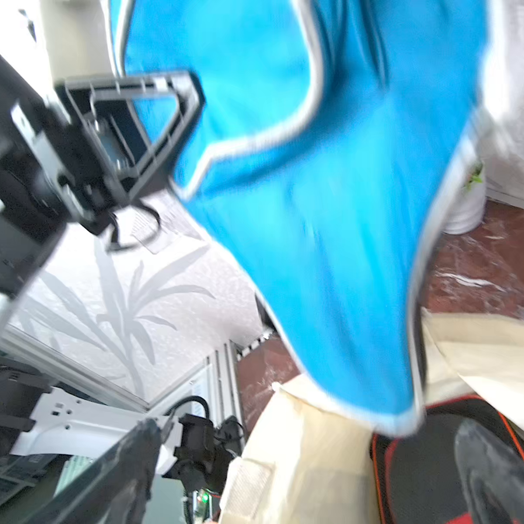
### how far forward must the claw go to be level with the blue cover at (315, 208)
~7.0 centimetres.

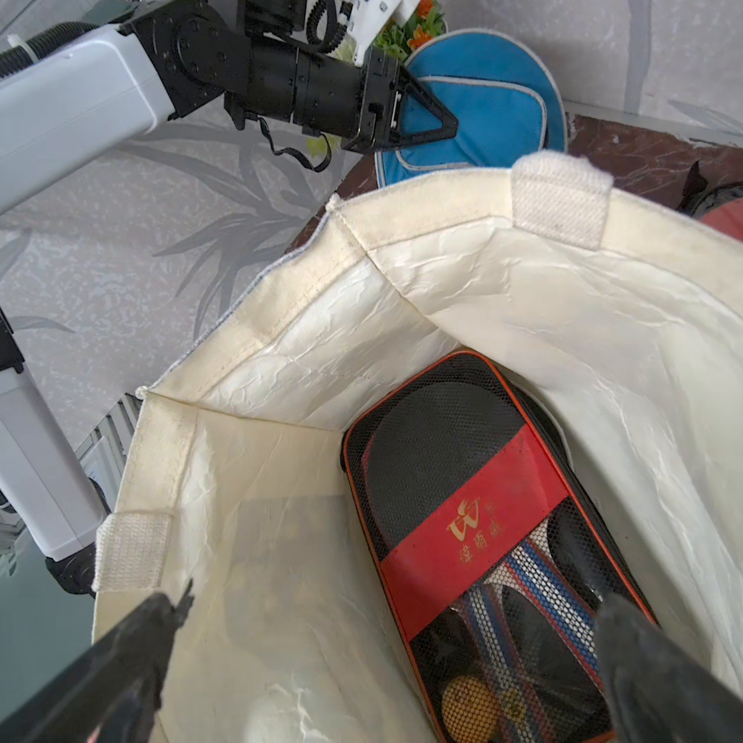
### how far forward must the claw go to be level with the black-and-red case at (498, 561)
~16.0 centimetres.

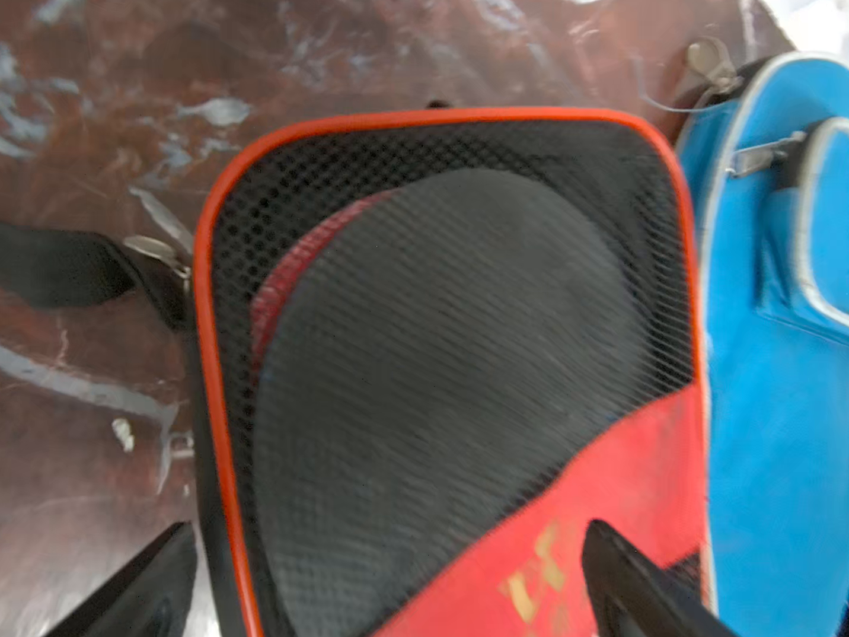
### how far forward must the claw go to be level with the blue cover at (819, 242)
~10.0 centimetres.

